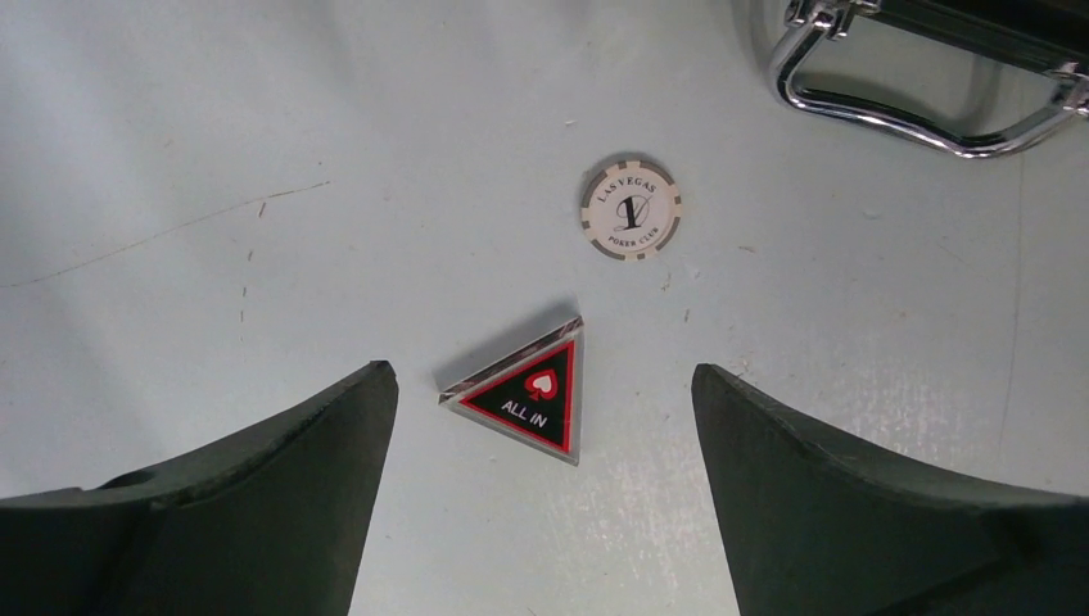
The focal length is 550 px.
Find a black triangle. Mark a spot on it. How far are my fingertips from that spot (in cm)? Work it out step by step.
Where the fingertips would meet: at (539, 375), depth ~ 14.9 cm
Black triangle: at (531, 410), depth ~ 24.3 cm
Forward = object depth - fingertip depth = 24.3 - 14.9 = 9.4 cm
Right of the fingertips ~ -0.5 cm
Down from the fingertips ~ 2.6 cm
Total distance = sqrt(forward**2 + right**2 + down**2) = sqrt(9.4**2 + (-0.5)**2 + 2.6**2) = 9.8 cm
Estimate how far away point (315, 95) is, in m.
0.20
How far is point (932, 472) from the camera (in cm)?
7.8
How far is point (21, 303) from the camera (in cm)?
21.4
